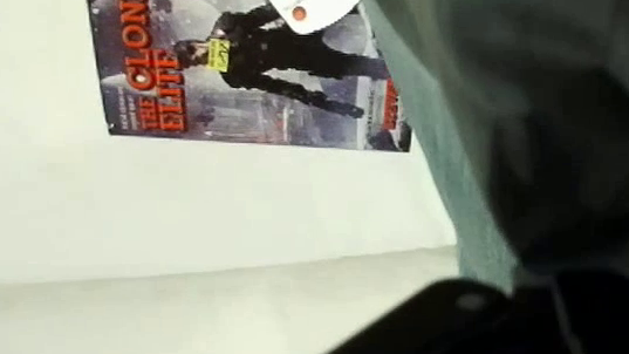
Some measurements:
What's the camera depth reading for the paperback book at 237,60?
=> 47.9 cm
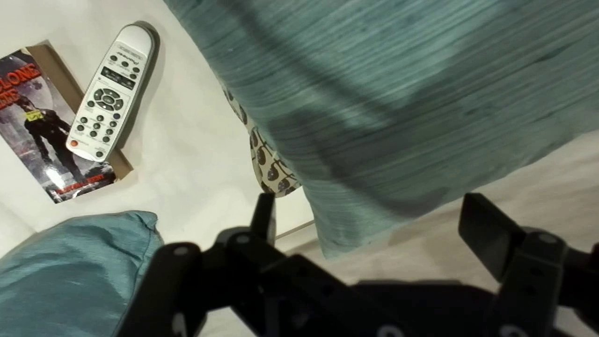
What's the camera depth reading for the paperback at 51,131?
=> 40.6 cm
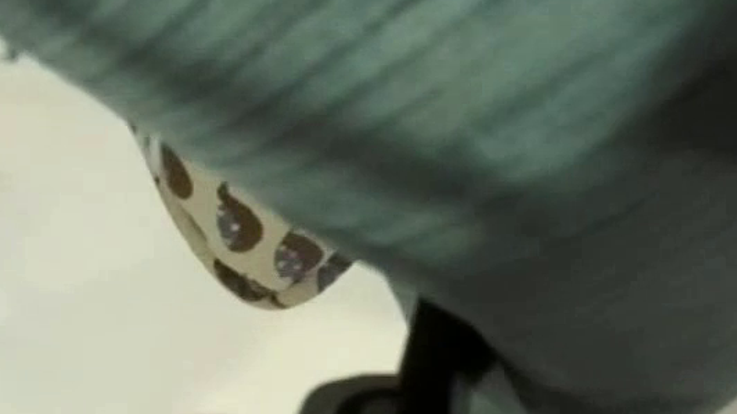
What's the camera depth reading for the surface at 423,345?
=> 13.3 cm
